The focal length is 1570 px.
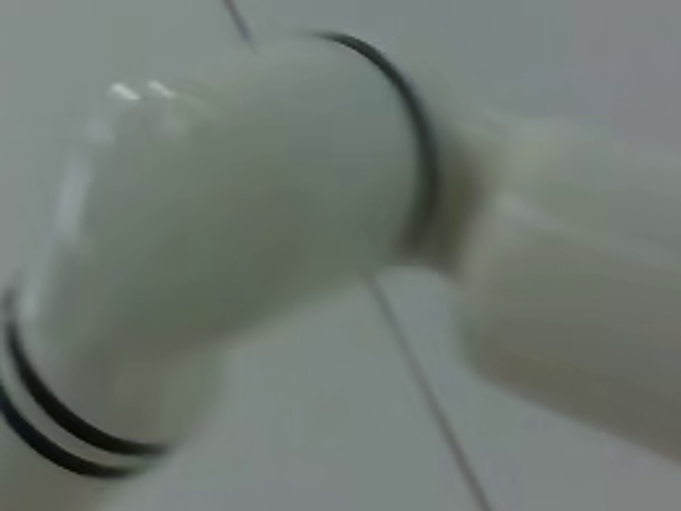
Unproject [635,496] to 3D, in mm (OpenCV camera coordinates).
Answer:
(143, 118, 782)

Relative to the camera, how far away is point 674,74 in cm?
80.1

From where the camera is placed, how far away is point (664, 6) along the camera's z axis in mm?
804

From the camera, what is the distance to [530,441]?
2.562 feet

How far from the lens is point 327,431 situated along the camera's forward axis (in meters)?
0.78

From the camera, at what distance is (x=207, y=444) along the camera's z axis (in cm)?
77.1

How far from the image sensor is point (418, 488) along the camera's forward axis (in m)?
0.78

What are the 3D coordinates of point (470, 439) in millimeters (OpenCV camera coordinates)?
(64, 90, 779)

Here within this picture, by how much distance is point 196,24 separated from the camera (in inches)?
31.12

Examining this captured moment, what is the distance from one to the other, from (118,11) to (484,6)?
0.596ft

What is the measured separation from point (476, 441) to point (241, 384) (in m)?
0.12

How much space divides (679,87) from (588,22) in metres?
0.06

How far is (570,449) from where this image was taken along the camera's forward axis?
0.78m

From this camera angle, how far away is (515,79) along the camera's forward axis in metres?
0.80

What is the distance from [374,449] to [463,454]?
4.3 cm

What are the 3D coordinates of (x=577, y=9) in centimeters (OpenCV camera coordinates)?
(11.6, -12.2, 80.2)
